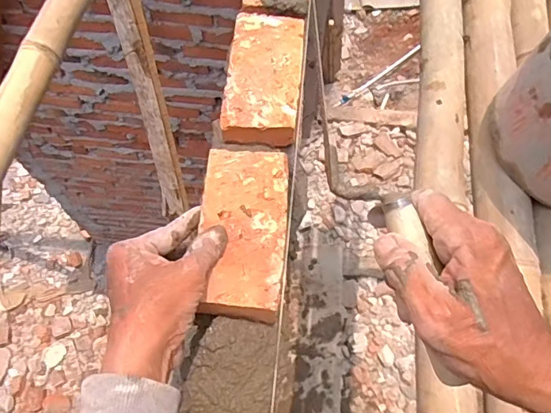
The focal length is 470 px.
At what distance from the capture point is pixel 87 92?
157.8 cm

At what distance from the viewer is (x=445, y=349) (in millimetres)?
247

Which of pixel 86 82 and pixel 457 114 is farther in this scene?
pixel 86 82

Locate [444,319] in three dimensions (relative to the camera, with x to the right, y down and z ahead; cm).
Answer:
(8.8, 5.9, 24.7)

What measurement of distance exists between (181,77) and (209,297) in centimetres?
120.5

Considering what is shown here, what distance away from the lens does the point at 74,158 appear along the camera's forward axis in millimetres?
2068

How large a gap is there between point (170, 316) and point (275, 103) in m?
0.248

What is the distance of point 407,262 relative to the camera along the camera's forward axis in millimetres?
270

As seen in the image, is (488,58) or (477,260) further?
(488,58)

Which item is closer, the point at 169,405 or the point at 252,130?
the point at 169,405

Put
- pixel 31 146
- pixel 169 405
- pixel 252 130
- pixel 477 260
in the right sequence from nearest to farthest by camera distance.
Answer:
pixel 477 260
pixel 169 405
pixel 252 130
pixel 31 146

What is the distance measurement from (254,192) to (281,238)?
53 mm

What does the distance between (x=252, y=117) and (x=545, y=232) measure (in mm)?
381

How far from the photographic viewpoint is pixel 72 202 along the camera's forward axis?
8.236 ft

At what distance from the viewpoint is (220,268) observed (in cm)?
40.3

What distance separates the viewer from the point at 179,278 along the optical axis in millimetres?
342

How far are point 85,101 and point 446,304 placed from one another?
162.5 centimetres

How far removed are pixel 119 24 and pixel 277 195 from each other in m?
0.522

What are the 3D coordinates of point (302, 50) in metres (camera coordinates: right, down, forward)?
(0.029, -0.173, 0.522)

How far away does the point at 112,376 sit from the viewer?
0.977 feet

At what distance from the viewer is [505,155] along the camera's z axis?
0.570 m

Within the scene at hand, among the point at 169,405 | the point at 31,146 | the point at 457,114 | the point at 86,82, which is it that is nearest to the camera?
the point at 169,405

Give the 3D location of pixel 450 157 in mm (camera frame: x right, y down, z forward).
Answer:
(226, -64, 608)
